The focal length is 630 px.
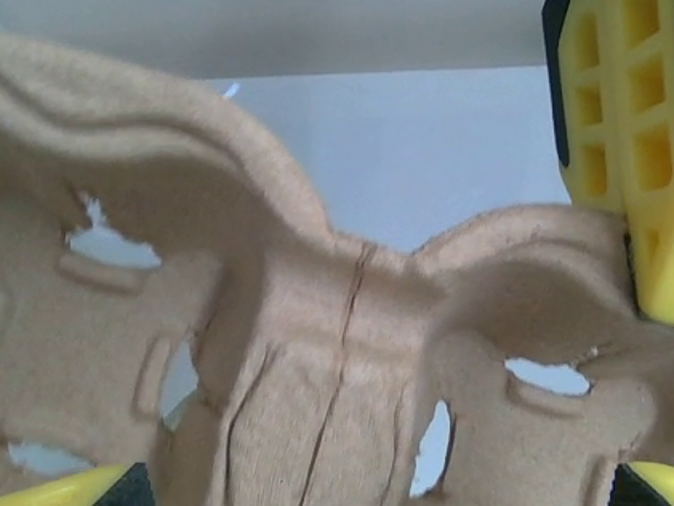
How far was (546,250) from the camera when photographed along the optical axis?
0.11m

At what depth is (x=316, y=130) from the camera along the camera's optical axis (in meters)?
0.66

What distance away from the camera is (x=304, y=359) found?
0.337ft

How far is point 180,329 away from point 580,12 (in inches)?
4.15

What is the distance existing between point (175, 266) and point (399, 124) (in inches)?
20.82

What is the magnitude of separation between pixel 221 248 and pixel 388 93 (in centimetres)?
56.7

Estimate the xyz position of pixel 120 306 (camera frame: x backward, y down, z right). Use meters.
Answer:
(-0.140, 0.012, -0.047)

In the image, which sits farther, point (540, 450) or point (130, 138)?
point (540, 450)

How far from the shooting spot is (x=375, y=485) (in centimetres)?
10.0

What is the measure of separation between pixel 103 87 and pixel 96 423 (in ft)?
0.24

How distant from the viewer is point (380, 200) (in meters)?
0.59

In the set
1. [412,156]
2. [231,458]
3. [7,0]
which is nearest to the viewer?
[231,458]

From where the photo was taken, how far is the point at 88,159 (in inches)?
4.28

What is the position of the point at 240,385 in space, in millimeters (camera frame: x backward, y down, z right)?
(-103, 22, -16)

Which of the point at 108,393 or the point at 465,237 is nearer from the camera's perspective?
the point at 465,237

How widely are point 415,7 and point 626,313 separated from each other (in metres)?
0.62

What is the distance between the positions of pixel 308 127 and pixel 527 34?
261 millimetres

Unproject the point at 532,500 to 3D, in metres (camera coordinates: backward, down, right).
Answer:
(-0.141, 0.057, 0.045)

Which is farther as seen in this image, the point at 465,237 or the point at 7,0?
the point at 7,0

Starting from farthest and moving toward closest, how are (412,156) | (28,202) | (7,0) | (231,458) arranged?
(7,0), (412,156), (28,202), (231,458)

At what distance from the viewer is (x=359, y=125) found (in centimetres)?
64.9

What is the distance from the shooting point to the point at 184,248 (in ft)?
0.45

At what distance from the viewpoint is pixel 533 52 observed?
697 millimetres
